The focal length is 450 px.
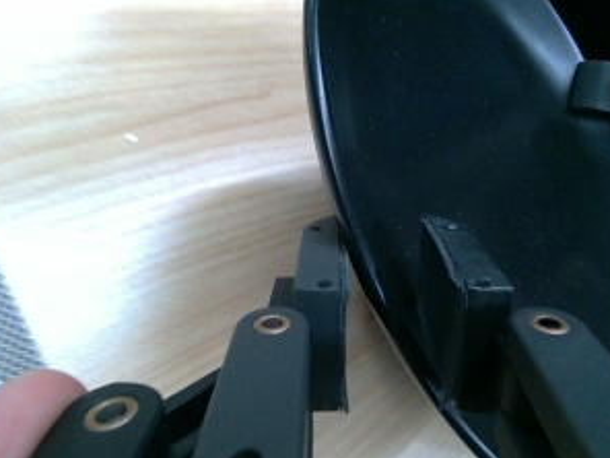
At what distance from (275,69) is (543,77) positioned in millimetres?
142

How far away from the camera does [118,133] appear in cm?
19.3

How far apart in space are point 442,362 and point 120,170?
15.0cm

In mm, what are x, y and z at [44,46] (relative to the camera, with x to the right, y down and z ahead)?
(-108, -76, 195)

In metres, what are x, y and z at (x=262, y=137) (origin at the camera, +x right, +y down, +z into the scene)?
(-0.021, -0.046, 0.228)

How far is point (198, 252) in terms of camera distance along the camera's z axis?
0.607 ft

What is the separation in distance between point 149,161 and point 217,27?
0.102m

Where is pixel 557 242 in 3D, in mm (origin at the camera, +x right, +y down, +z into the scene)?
(109, 6, 184)

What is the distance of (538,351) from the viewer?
63 mm

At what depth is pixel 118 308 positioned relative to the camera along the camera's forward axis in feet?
0.531

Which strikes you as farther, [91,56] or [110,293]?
[91,56]

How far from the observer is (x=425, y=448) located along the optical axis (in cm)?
18.9

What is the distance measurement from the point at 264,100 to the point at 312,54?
0.421ft

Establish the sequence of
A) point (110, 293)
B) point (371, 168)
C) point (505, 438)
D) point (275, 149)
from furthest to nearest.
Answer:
point (275, 149) > point (110, 293) > point (371, 168) > point (505, 438)

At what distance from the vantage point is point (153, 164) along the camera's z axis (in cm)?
19.3

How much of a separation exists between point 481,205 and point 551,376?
12.2cm

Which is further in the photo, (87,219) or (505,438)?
(87,219)

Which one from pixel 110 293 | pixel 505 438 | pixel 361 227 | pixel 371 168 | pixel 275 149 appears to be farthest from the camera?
pixel 275 149

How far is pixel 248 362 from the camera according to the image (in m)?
0.064

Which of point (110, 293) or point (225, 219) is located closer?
point (110, 293)

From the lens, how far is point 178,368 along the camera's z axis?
161 millimetres

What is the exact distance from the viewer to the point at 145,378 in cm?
15.5

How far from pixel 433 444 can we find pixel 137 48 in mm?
227
